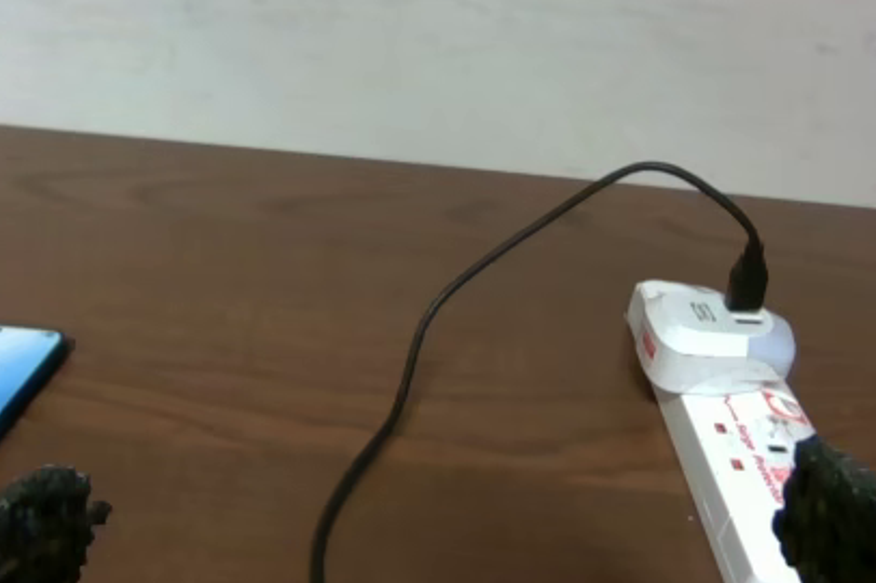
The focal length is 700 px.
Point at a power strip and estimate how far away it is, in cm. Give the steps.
Location: (715, 355)
Opposite edges: (685, 468), (808, 421)
Span in the image = √((808 - 685)² + (468 - 421)²) = 132 px
Actual span ≈ 6.0 cm
Distance = focal length × actual span / span in the image = 700 × 6.0 / 132 = 31.8 cm
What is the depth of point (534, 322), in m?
0.422
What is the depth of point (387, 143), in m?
0.616
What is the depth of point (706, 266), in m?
0.494
